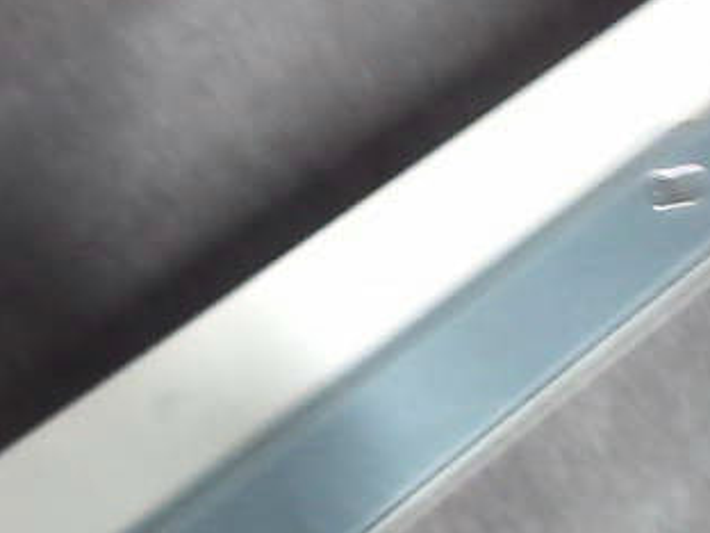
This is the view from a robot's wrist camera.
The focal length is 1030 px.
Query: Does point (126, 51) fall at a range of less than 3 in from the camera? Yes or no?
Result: no
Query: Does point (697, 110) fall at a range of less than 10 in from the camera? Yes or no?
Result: yes
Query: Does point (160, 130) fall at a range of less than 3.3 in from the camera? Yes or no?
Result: no
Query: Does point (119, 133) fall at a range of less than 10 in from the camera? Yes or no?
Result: yes
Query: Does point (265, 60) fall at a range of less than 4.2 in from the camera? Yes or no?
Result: no
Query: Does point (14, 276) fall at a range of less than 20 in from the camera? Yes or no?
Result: yes
